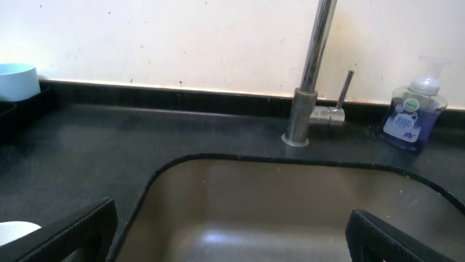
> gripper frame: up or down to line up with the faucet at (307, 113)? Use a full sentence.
To aim directly at the faucet at (307, 113), the end effector must shift, in its own frame, down.
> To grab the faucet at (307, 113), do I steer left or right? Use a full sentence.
Measured against the claw, the faucet at (307, 113) lies right.
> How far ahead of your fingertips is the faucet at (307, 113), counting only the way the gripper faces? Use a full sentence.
Measured along the approach axis, the fingertips are short of the faucet at (307, 113) by 29.2 cm.
